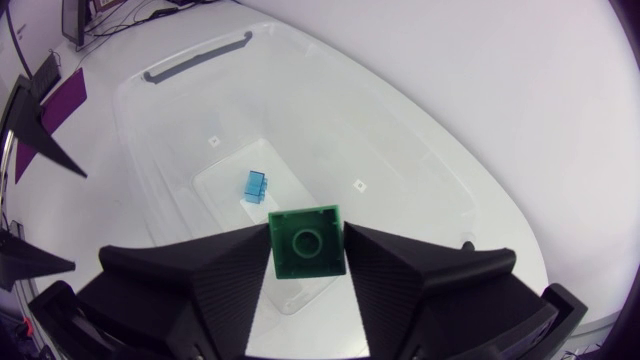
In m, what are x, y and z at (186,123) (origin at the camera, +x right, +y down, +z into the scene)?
(-0.210, -0.076, 0.339)

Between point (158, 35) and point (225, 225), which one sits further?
point (158, 35)

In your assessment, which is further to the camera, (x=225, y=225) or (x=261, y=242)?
(x=225, y=225)

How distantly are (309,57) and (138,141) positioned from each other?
0.319 m

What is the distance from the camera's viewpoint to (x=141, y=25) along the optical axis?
50.2 cm

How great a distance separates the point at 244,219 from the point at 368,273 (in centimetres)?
22.6

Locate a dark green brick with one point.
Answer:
(307, 240)

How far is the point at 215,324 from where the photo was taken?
5.6 centimetres

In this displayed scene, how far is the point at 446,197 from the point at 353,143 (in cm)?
23.0

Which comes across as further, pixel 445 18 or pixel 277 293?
pixel 445 18

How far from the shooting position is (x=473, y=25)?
266mm

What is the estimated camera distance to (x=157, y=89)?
0.367 meters

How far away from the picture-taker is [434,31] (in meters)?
0.331

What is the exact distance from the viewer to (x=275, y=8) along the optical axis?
0.546 m

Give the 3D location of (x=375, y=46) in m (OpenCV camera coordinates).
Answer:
(0.146, -0.276, 0.447)

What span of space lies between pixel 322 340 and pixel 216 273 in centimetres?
24.3

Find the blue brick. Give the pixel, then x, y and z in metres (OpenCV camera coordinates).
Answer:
(256, 187), at (-0.067, 0.023, 0.276)

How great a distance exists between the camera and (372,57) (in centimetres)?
47.2

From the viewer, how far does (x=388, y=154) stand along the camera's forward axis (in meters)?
0.187
